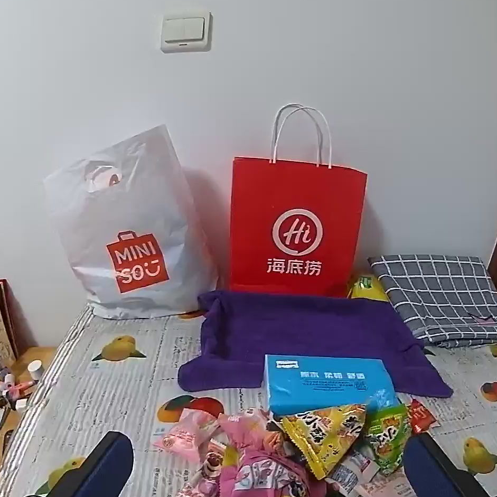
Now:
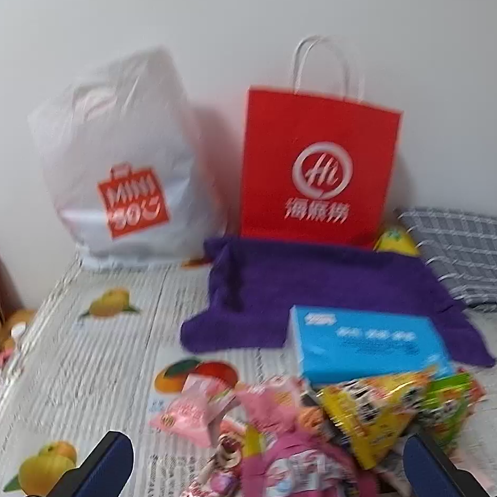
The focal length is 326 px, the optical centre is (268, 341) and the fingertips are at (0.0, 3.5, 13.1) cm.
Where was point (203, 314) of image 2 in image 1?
[196, 360]
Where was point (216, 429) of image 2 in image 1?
[205, 449]
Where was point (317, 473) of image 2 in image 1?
[271, 476]
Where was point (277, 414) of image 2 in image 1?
[249, 437]
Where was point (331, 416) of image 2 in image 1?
[291, 439]
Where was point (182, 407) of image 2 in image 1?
[178, 432]
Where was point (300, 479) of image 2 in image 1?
[258, 480]
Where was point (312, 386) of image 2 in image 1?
[276, 416]
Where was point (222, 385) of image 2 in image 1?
[209, 416]
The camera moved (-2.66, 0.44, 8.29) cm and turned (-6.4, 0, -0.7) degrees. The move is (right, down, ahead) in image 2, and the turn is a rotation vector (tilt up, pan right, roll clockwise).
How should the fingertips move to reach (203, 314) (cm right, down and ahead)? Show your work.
In image 1: (196, 360)
Lens distortion: small
With the camera's turn undone = (196, 360) rotated by (6.4, 0, 0.7) degrees = (196, 323)
Shift in y = 323 - 314 = 9 px, too small to triangulate
Depth by eye: about 33.2 cm
Right of the camera: about -6.8 cm
Down from the camera: about -2.8 cm
Offset = (right, down, depth) - fingertips = (-6.8, -2.8, 33.2) - (0.0, 3.5, 13.1) = (-6.8, -6.3, 20.1) cm
Between the fingers? no
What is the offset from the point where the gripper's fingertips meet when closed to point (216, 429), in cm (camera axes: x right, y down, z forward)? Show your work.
In image 1: (205, 449)
Lens distortion: too large to triangulate
Depth by eye: about 25.8 cm
Right of the camera: about -4.2 cm
Down from the camera: about 7.1 cm
Offset = (right, down, depth) - fingertips = (-4.2, 7.1, 25.8) - (0.0, 3.5, 13.1) = (-4.2, 3.6, 12.7) cm
Between the fingers? no
